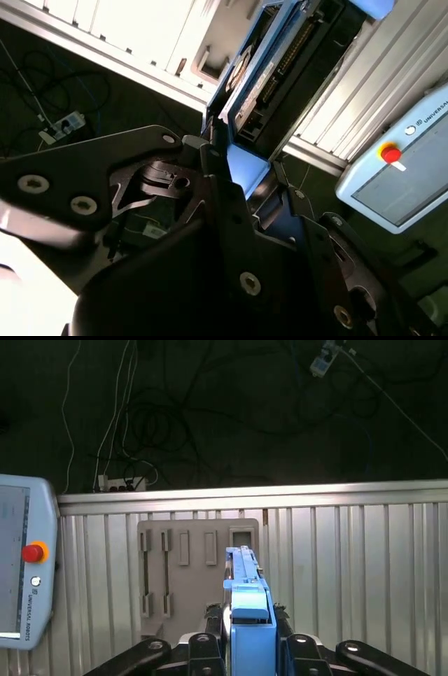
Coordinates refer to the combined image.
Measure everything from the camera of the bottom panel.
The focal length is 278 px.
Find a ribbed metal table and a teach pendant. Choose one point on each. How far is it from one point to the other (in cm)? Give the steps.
Ribbed metal table: at (350, 571), depth ≈ 46.4 cm
Teach pendant: at (24, 564), depth ≈ 46.3 cm
Difference in the image plane ≈ 55.0 cm
Depth difference = 46.4 - 46.3 = 0.1 cm
Total distance = √(difference in the image plane² + depth difference²) = √(55.0² + 0.1²) = 55.0 cm
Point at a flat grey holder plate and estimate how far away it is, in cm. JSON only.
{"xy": [186, 579], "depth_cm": 47.2}
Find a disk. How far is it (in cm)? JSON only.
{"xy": [246, 592], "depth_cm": 14.2}
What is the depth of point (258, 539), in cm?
46.5
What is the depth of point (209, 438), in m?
1.307
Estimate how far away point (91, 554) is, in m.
0.491
